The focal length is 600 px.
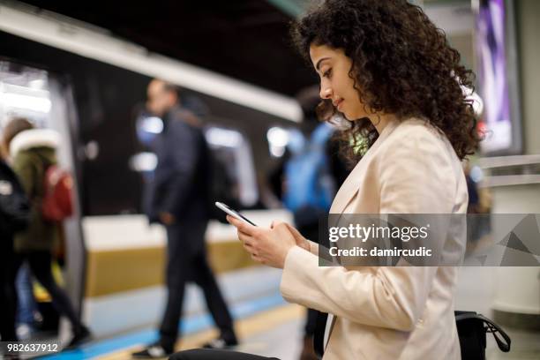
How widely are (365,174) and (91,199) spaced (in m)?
4.19

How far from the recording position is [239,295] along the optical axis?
751 centimetres

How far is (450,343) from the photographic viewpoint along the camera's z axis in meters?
1.31

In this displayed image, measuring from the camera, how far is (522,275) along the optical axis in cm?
388

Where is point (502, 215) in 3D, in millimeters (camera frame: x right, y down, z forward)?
(808, 124, 2086)

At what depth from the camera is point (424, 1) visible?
3.08 metres

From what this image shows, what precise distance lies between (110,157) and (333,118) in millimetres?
3940

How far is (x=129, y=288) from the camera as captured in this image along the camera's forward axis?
5469mm

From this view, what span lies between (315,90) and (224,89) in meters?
3.82

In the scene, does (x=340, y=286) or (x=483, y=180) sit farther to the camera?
(x=483, y=180)

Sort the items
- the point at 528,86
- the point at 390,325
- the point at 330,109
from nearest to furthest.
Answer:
the point at 390,325 → the point at 330,109 → the point at 528,86

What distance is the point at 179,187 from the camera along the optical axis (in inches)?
181

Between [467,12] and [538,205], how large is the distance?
1.55m

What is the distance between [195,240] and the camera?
4.76m

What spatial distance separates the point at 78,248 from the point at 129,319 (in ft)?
3.07

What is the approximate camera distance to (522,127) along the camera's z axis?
371 centimetres

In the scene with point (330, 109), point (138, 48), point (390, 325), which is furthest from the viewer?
point (138, 48)

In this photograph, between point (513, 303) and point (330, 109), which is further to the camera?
point (513, 303)

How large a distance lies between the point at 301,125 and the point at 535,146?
4.83 feet

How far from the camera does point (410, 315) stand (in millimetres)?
1187

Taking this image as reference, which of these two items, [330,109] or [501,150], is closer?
[330,109]

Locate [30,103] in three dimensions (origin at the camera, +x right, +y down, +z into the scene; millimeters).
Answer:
(-1763, -562, 4418)

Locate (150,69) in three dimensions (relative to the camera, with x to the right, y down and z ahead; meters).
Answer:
(-1.22, -1.13, 6.12)
